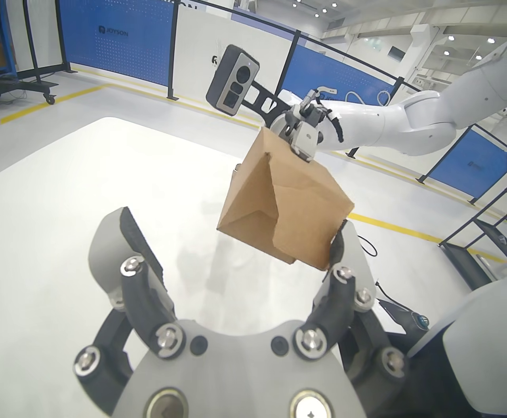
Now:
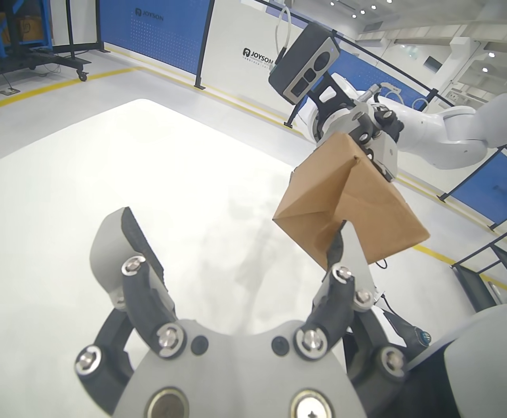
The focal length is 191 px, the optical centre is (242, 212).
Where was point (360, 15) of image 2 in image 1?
[322, 13]
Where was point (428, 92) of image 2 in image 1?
[395, 80]
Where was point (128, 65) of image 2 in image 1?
[97, 84]
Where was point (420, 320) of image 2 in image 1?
[416, 302]
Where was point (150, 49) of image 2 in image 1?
[118, 65]
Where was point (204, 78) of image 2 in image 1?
[176, 89]
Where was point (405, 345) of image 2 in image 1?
[404, 332]
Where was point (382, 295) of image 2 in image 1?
[376, 283]
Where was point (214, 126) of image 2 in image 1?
[191, 136]
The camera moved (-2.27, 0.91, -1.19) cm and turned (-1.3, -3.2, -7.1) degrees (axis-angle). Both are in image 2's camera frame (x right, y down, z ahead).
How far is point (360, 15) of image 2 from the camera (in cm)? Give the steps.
In image 1: (322, 13)
Lens distortion: too large to triangulate
Estimated depth ≈ 344.6 cm
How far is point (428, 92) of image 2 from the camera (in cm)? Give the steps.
In image 1: (395, 80)
Lens distortion: too large to triangulate
Estimated depth ≈ 220.9 cm
